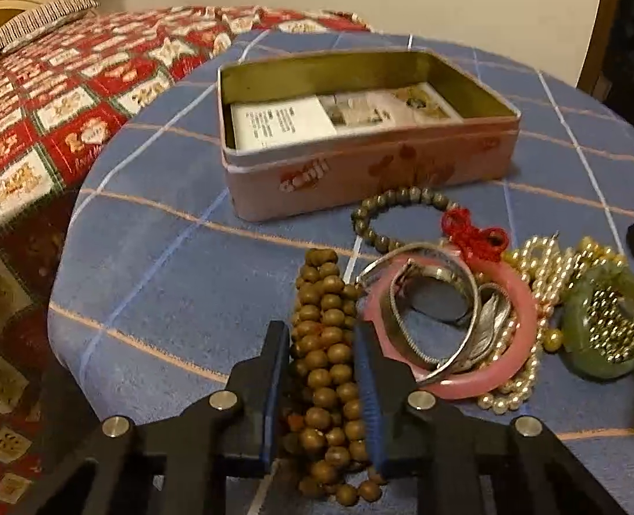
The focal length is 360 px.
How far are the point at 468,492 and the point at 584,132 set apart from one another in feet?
1.276

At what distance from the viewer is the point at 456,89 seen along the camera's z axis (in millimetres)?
273

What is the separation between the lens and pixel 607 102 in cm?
134.3

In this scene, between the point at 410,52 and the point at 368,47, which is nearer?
the point at 410,52

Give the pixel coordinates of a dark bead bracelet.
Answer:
[396, 211]

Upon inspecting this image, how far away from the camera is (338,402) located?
0.110 m

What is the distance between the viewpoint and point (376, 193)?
21.5 centimetres

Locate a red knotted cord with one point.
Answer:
(472, 235)

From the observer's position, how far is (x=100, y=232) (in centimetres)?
19.0

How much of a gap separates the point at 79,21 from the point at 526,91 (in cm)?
182.7

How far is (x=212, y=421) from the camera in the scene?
0.232 feet

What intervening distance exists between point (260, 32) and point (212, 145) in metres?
0.243

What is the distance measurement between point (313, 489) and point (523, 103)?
1.319 feet

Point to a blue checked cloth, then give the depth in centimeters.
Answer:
(175,258), 18.0 centimeters

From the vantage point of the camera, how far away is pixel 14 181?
0.268 metres

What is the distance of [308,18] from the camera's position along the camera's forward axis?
548 millimetres

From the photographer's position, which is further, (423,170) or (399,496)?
(423,170)

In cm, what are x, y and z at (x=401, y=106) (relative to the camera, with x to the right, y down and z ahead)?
(7.7, -13.8, 30.1)

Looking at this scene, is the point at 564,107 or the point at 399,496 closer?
the point at 399,496

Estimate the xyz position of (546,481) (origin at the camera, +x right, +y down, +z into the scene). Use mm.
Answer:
(43, 43, 47)
